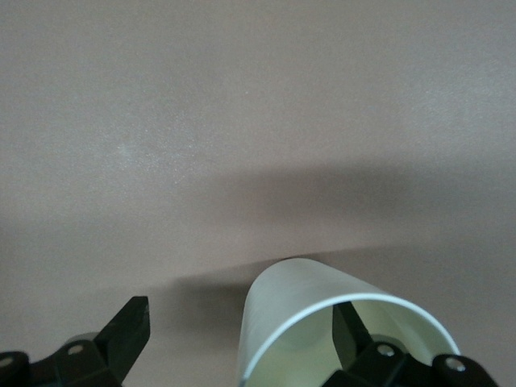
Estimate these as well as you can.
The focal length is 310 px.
Q1. is the cup seen at 298,301 left of the jaws
A1. No

Q2. For the gripper to line up with the cup seen at 298,301, what vertical move in the tool frame is needed? Tell me briefly.
A2. 1.1 inches up in the wrist view.

